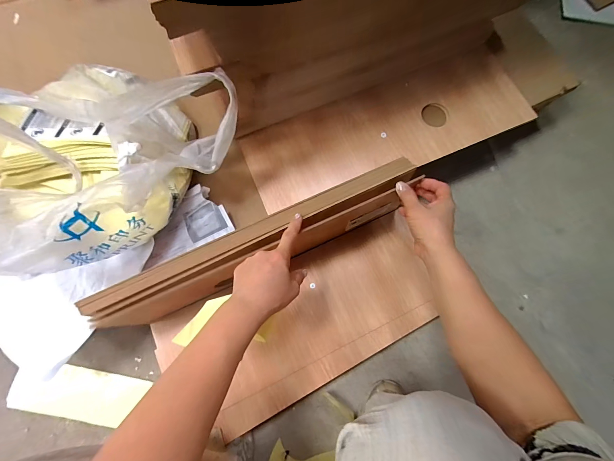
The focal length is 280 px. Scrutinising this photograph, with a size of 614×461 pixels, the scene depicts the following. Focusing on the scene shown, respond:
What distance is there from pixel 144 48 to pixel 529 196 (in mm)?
963

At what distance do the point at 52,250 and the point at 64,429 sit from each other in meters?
0.427

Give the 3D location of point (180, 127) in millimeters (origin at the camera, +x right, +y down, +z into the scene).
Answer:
(-226, -184, 509)

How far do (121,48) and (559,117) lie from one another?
41.69 inches

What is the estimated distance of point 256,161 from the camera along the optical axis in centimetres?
51.6

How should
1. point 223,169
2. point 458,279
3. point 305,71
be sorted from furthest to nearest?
point 223,169
point 305,71
point 458,279

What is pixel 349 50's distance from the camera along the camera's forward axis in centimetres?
45.2

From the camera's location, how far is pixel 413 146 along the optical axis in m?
0.526

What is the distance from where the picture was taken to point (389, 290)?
0.551m

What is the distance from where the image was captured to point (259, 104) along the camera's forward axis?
1.555 feet

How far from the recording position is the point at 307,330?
1.735 ft

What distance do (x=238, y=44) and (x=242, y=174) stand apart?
203 mm

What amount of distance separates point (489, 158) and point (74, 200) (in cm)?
77.6

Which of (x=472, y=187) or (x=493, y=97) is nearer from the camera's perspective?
(x=493, y=97)

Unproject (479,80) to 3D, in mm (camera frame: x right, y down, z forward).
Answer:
(343, -298, 563)

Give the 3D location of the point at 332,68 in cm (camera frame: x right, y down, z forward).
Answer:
(4.2, -26.9, 47.0)

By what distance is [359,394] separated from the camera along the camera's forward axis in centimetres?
53.6

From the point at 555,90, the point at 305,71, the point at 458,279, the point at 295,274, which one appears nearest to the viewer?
the point at 458,279

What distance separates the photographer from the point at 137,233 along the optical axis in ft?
1.307

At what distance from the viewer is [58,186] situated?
0.455 metres

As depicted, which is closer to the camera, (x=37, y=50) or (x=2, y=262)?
(x=2, y=262)

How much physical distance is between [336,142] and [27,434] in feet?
2.629
